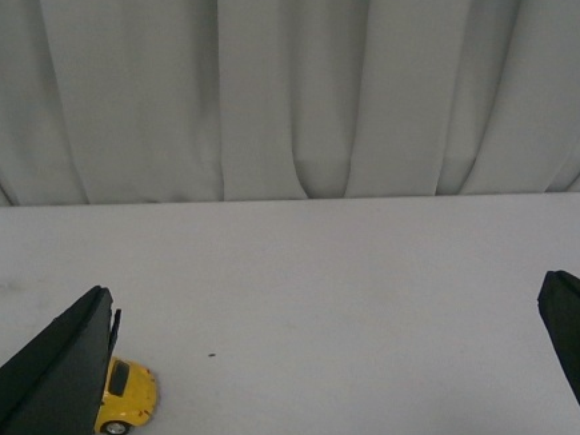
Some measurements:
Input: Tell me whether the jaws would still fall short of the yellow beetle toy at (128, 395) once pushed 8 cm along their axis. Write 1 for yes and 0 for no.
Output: 1
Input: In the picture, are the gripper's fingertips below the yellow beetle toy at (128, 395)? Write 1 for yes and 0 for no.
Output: 0
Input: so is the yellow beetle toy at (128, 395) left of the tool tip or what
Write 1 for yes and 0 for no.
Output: 1
